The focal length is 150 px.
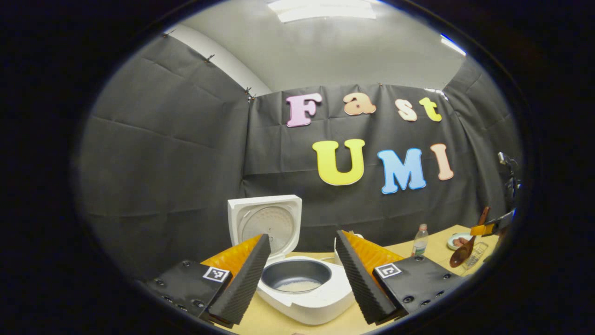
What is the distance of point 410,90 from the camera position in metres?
0.88

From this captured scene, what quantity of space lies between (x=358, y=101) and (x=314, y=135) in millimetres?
488

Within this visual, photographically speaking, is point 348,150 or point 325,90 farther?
point 325,90

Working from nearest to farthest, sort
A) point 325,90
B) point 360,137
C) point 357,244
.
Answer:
1. point 357,244
2. point 360,137
3. point 325,90

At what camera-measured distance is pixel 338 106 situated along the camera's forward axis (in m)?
1.03

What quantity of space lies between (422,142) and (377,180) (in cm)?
51.6

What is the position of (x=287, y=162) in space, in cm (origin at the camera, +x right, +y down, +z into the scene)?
(-7.6, -5.2, 101.4)

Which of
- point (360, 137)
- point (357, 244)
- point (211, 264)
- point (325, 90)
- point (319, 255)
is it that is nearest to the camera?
point (211, 264)

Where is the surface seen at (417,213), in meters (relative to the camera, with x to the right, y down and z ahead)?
(0.812, 0.343, 0.723)

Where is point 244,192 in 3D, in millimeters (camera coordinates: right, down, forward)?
(-404, 201, 1052)

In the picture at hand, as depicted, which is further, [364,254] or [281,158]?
[281,158]

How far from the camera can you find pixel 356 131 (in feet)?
3.11

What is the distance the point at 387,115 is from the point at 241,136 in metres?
1.17

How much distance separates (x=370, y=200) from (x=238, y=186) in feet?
3.00

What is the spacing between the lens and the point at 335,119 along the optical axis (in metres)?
1.01

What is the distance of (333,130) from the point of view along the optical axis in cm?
99.2

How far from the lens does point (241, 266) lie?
0.08m

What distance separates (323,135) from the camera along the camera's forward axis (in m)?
1.00

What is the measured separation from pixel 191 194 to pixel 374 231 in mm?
1125

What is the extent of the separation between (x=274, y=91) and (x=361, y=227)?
3188 mm

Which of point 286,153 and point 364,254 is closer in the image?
point 364,254

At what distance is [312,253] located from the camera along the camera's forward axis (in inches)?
31.61

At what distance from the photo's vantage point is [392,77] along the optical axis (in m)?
1.80
